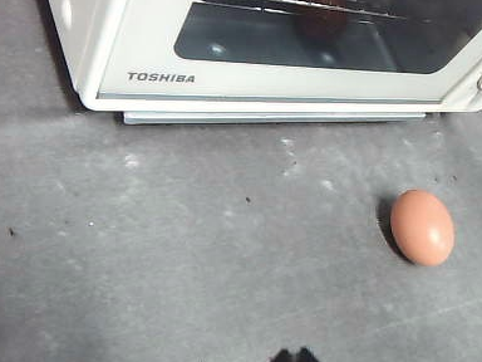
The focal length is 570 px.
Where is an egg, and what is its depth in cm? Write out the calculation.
Location: (421, 223)
Opposite edges: (422, 190), (422, 264)
Span in the image = 264 - 190 = 74 px
Physical span ~ 5.8 cm
Depth = focal length * physical span / span in the image = 570 * 5.8 / 74 = 44.7 cm
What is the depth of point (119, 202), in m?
0.342
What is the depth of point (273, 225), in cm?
38.9
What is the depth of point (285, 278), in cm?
37.2
